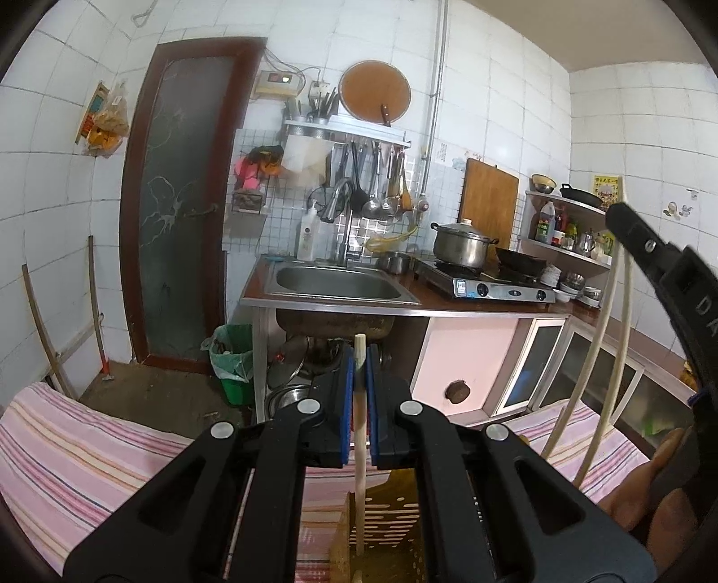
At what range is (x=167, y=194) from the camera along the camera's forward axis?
107.2cm

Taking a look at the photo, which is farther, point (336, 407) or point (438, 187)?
point (438, 187)

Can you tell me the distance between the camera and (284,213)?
4.045 ft

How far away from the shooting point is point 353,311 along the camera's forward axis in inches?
32.19

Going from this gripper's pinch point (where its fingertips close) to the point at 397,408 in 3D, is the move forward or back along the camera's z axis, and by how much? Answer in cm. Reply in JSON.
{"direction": "back", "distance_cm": 5.2}

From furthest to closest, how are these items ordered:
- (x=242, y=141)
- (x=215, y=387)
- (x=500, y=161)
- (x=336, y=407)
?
(x=500, y=161)
(x=215, y=387)
(x=242, y=141)
(x=336, y=407)

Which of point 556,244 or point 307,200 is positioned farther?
point 556,244

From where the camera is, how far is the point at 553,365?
1.21 metres

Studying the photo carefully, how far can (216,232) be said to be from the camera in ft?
3.91

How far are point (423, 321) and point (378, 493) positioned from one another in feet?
2.77

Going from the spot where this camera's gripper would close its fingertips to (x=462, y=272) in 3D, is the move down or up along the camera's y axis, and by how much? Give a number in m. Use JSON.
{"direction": "up", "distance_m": 0.092}

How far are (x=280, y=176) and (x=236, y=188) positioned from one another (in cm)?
21.4

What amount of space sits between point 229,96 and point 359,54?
0.68 meters

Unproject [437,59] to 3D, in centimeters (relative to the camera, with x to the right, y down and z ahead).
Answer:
(45.0, -128.9, 113.5)

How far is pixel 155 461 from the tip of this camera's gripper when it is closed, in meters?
0.29

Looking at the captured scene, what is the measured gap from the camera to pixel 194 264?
1.21m

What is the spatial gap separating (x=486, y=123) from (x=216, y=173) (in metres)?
1.52

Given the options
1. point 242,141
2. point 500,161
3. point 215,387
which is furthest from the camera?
point 500,161

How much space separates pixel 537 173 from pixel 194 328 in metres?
2.37

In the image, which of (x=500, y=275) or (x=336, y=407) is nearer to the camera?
(x=336, y=407)

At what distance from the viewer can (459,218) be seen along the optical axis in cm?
144.4

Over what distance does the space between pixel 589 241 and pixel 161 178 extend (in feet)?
8.06

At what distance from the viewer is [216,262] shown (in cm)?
123.4

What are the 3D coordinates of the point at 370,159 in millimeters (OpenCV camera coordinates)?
(54, -587, 1194)

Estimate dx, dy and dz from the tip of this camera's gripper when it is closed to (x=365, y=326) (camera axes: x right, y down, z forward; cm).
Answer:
(2.5, 10.7, 82.8)

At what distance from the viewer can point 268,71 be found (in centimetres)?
96.6

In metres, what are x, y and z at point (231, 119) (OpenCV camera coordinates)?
(-0.596, -0.782, 1.031)
